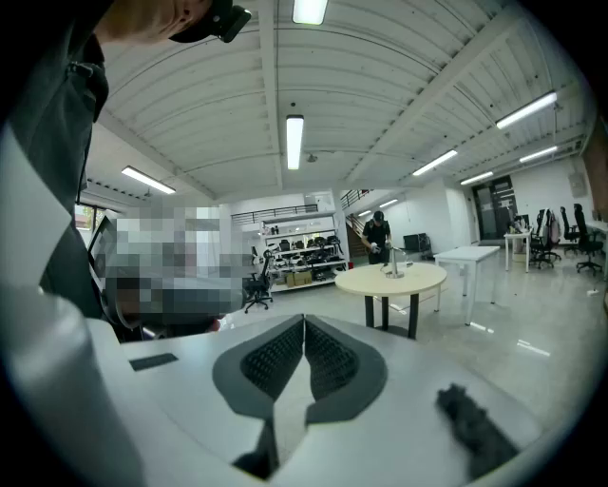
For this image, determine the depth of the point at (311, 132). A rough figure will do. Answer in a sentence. It's 2.0 m away.
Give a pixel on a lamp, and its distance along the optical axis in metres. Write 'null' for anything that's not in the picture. (393, 266), 1.1 m
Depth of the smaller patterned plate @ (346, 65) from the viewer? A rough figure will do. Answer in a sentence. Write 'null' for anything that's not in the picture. null
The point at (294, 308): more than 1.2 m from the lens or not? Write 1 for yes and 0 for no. 1
